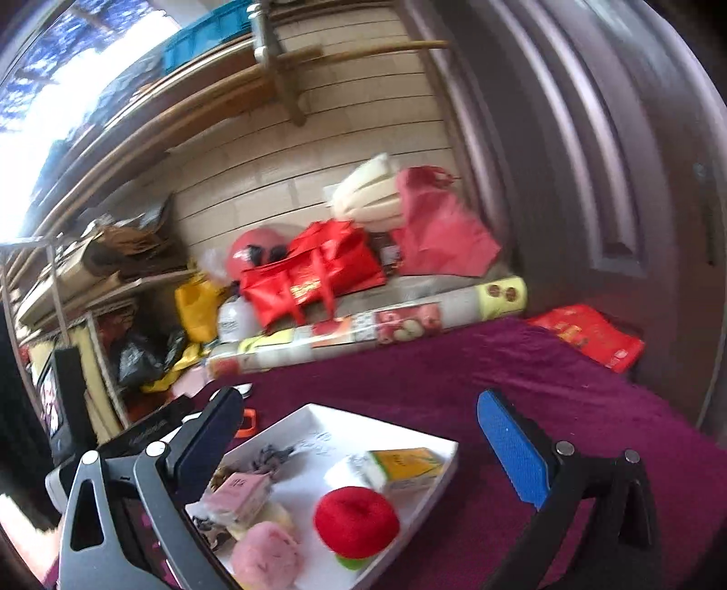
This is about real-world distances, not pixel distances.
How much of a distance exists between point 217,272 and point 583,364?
108.4 cm

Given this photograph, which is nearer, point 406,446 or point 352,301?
point 406,446

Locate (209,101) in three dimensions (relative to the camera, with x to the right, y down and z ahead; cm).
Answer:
(-47.6, -64.6, 60.3)

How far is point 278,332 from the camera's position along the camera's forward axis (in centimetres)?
70.7

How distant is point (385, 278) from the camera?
0.798 m

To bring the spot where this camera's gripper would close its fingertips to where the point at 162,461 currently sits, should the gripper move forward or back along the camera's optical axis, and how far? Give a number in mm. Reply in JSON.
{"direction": "back", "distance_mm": 70}

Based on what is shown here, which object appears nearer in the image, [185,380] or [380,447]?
[380,447]

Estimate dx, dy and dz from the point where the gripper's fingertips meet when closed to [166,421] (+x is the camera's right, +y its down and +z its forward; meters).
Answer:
(-0.148, 0.051, 0.031)

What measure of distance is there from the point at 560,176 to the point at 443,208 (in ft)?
1.309

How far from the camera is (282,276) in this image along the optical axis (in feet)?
2.509

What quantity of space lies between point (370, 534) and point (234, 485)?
0.521ft

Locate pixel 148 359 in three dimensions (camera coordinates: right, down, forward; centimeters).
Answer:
(-78.3, 19.5, 80.1)

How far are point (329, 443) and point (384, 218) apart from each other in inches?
26.17

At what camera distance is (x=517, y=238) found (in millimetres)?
701

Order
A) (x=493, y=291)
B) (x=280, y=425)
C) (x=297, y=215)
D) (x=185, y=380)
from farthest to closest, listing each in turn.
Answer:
1. (x=297, y=215)
2. (x=185, y=380)
3. (x=493, y=291)
4. (x=280, y=425)

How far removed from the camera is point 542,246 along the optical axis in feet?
2.202

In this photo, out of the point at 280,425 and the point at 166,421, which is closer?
the point at 166,421

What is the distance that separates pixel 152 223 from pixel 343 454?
3.732ft

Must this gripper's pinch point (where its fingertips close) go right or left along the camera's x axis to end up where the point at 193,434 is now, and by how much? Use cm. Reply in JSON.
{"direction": "left", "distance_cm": 5.7}

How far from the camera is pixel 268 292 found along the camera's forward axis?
2.500 ft

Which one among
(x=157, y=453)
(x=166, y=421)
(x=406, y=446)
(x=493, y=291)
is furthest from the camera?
(x=493, y=291)

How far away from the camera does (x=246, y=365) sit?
2.248ft

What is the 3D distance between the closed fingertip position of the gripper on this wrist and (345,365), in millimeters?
493

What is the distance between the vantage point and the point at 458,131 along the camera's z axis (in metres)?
0.803

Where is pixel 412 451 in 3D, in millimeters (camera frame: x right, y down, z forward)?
(57, 158, 270)

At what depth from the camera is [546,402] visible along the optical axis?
30.6 centimetres

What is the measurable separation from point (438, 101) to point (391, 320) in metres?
0.932
